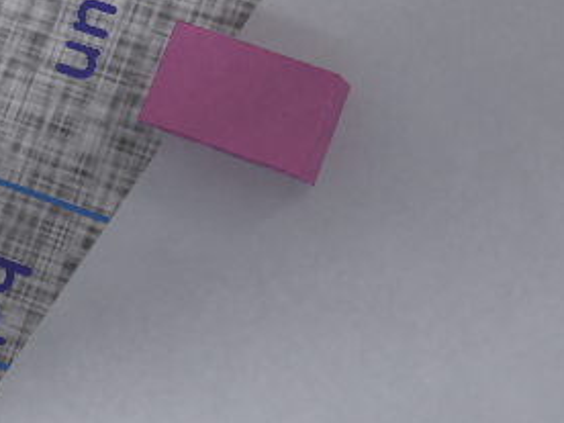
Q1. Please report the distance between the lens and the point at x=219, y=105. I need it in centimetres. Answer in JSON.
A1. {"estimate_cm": 53.6}

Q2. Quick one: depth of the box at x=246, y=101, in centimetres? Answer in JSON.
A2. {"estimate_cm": 53.3}

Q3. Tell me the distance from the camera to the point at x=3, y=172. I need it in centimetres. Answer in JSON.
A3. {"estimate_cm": 58.4}

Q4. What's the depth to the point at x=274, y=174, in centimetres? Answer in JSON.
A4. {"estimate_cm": 55.6}

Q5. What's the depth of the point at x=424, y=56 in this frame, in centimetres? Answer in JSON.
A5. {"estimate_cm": 54.6}

